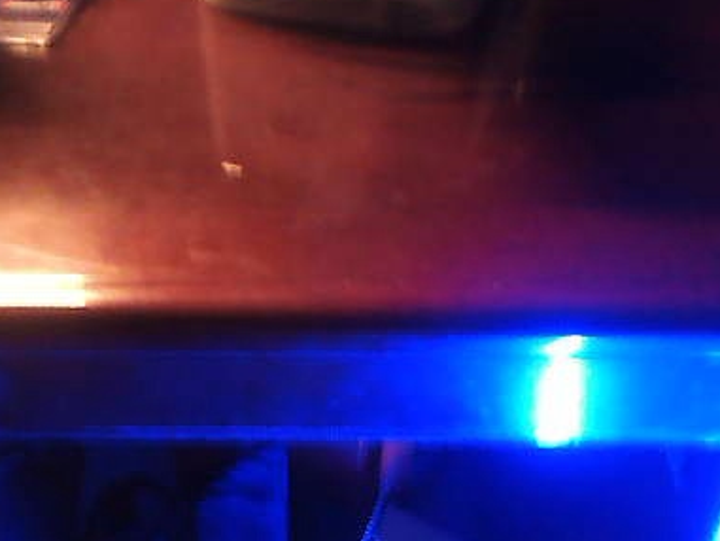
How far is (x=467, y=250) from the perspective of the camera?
291mm

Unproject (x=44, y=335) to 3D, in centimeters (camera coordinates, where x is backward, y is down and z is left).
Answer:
(-26.9, 2.1, 10.1)

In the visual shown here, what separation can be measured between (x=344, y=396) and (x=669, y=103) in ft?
0.63

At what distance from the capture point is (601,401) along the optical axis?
28.1 centimetres

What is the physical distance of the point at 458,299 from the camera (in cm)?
27.2

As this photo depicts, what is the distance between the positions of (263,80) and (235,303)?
0.490ft

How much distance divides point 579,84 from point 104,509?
88.9cm

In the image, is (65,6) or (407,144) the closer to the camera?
(407,144)

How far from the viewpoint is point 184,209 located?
1.013 ft

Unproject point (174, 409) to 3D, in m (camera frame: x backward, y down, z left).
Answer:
(-0.283, 0.047, 0.062)

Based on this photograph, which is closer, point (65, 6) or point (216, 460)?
point (65, 6)

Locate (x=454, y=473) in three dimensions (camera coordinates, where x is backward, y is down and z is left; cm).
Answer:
(-88.2, 21.1, -9.8)

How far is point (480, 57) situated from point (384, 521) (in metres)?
0.56

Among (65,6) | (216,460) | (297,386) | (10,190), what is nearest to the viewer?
(297,386)

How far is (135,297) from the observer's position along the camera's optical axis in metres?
0.27

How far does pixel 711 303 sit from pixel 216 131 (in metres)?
0.20

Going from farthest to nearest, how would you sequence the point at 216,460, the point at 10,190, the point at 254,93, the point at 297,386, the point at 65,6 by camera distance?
the point at 216,460, the point at 65,6, the point at 254,93, the point at 10,190, the point at 297,386

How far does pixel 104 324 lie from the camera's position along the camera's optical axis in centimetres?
26.8

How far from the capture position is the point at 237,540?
2.286 feet

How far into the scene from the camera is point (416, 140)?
1.130 ft

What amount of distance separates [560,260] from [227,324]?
0.11 meters

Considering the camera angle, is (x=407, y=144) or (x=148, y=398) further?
(x=407, y=144)

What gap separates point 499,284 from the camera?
0.28m
